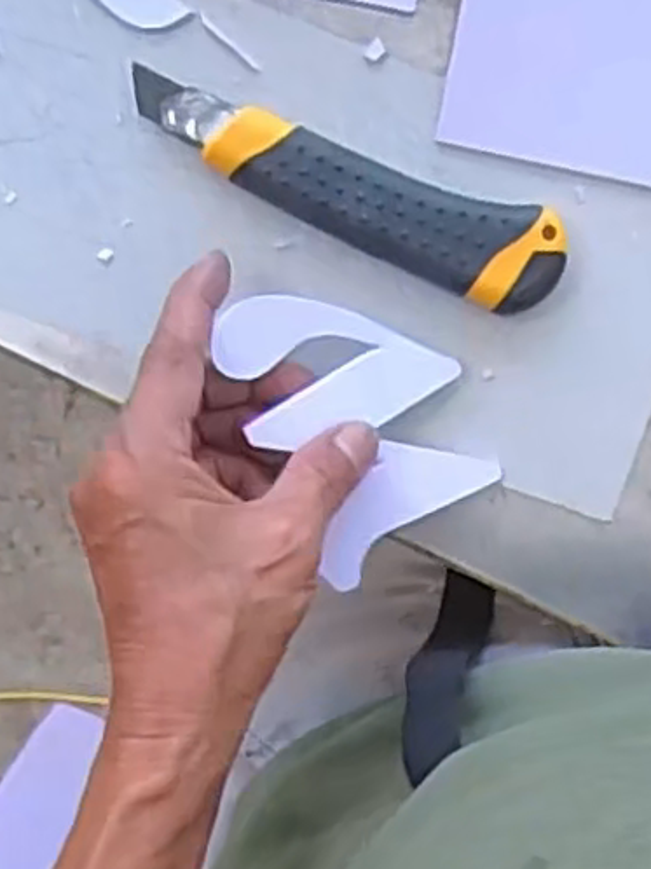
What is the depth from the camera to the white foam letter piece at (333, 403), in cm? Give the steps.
Edge pixels: (218, 315), (361, 577)
Actual size parallel to the image plane ≈ 11.0 cm
Apparent size = √((361 − 218)² + (577 − 315)²) = 298 px
Focal length ≈ 1120 px
Depth = focal length × actual size ÷ apparent size = 1120 × 11.0 ÷ 298 = 41.3 cm
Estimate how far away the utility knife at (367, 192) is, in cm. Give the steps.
Edge pixels: (139, 110), (566, 261)
Actual size parallel to the image plane ≈ 16.8 cm
Apparent size = √((566 − 139)² + (261 − 110)²) = 453 px
Depth = focal length × actual size ÷ apparent size = 1120 × 16.8 ÷ 453 = 41.5 cm
